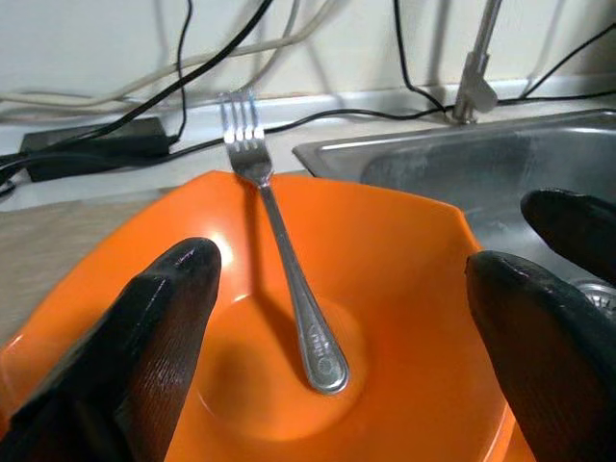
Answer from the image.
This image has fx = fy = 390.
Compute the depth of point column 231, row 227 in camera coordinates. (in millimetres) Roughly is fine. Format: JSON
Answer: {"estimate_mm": 242}
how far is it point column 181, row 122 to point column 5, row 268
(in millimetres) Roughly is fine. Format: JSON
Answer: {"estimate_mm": 236}
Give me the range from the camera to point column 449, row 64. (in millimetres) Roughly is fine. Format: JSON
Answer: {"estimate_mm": 560}
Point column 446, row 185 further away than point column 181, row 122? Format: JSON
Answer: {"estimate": true}
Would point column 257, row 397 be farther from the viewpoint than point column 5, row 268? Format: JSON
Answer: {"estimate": false}
